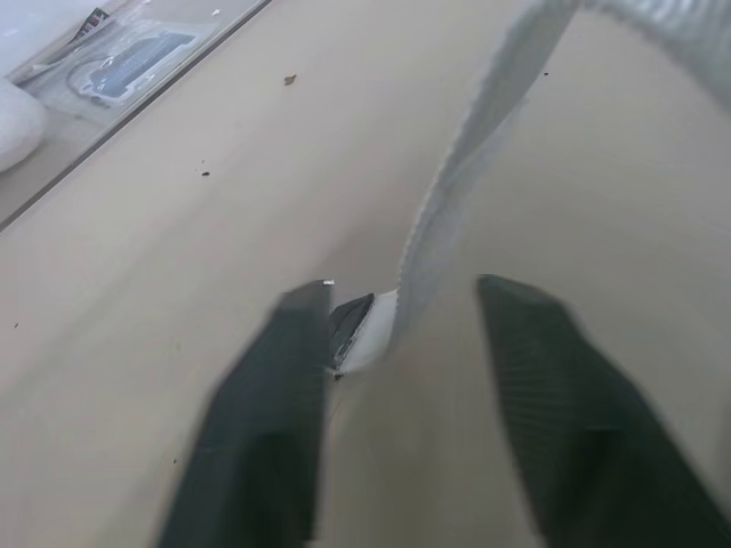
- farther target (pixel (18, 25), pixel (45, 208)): pixel (18, 25)
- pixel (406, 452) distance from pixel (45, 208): 237 millimetres
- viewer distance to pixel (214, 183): 200 millimetres
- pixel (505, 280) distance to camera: 91 millimetres
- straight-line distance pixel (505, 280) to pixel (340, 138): 123 millimetres
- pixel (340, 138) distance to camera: 192 millimetres
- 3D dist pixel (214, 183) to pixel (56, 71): 181 millimetres
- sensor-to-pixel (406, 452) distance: 82 millimetres
